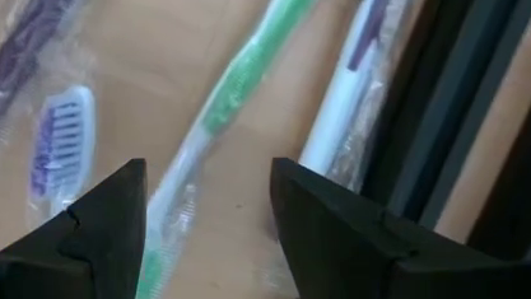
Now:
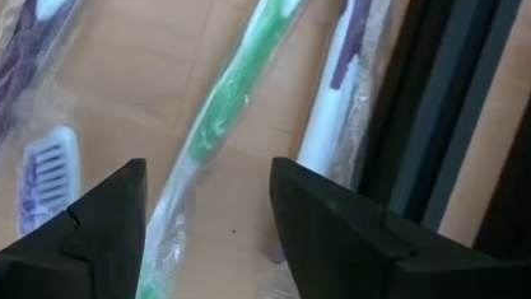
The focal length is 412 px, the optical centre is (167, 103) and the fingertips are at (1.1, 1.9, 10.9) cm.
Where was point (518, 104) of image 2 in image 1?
[523, 106]
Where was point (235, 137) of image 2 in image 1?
[247, 113]
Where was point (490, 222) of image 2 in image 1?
[487, 216]
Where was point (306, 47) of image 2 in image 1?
[325, 28]
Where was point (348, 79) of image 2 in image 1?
[364, 63]
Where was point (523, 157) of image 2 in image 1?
[524, 157]
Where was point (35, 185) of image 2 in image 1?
[50, 139]
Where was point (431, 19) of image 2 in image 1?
[450, 10]
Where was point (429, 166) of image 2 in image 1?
[436, 156]
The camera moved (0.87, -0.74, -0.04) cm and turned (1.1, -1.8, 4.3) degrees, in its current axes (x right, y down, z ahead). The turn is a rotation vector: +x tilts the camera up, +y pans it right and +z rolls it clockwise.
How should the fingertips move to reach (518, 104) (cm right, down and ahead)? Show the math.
Match in image 1: (523, 106)
Lens distortion: small
Without the rotation = (523, 106) rotated by (-1.1, 1.8, -4.3) degrees = (546, 86)
Shift in x = 546 - 518 = 28 px
Pixels from centre = 546 - 167 = 379 px
Depth = (focal length * move right - pixels from centre * move ahead) / shift = (412 * 0.87 - 379 * (-0.04)) / 28 = (358.44 - (-15.16)) / 28 = 373.6 / 28 = 13.3 cm
Right of the camera: about 11.5 cm
Down from the camera: about 0.1 cm
From the fingertips = (right, down, depth) - fingertips = (11.5, 0.1, 13.3) - (1.1, 1.9, 10.9) = (10.4, -1.8, 2.4) cm
Between the fingers? no
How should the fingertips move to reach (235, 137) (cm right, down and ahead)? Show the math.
Match in image 1: (247, 113)
Lens distortion: small
Without the rotation = (247, 113) rotated by (-1.1, 1.8, -4.3) degrees = (261, 114)
Shift in x = 261 - 235 = 26 px
Pixels from centre = 261 - 167 = 94 px
Depth = (focal length * move right - pixels from centre * move ahead) / shift = (412 * 0.87 - 94 * (-0.04)) / 26 = (358.44 - (-3.76)) / 26 = 362.2 / 26 = 13.9 cm
Right of the camera = (x - centre x) * depth / focal length = (235 - 167) * 13.9 / 412 = 2.3 cm
Down from the camera = (y - centre y) * depth / focal length = (137 - 103) * 13.9 / 412 = 1.1 cm
From the fingertips = (right, down, depth) - fingertips = (2.3, 1.1, 13.9) - (1.1, 1.9, 10.9) = (1.2, -0.8, 3.0) cm
Between the fingers? no
